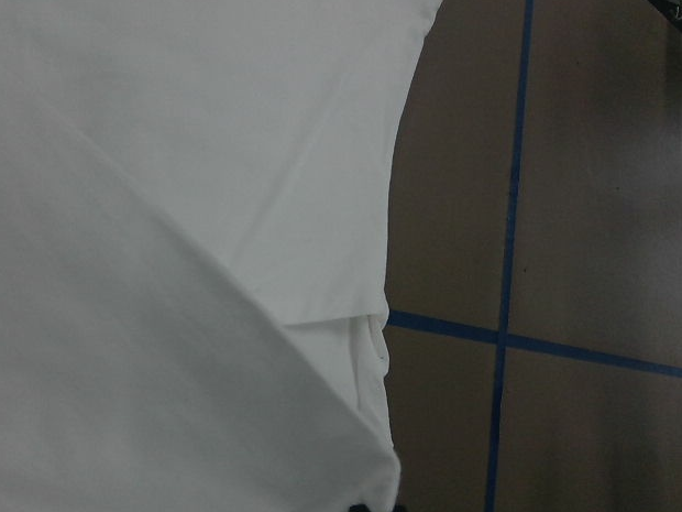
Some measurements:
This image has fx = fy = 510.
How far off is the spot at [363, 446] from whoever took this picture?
Roughly 22.8 centimeters.

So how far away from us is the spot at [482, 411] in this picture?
Roughly 36.0 centimeters.

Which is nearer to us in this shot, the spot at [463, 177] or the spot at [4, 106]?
The spot at [4, 106].

